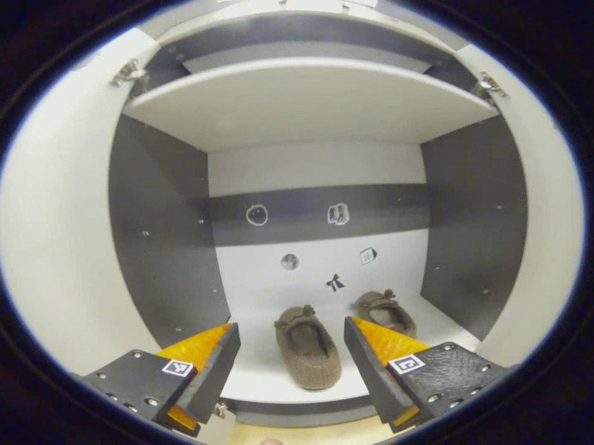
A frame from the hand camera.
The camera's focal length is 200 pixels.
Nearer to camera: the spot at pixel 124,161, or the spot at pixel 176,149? the spot at pixel 124,161
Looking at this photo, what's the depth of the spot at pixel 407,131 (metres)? approx. 0.303 meters
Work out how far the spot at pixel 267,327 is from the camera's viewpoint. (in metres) approx. 0.370 meters
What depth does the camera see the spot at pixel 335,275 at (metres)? approx. 0.403 meters
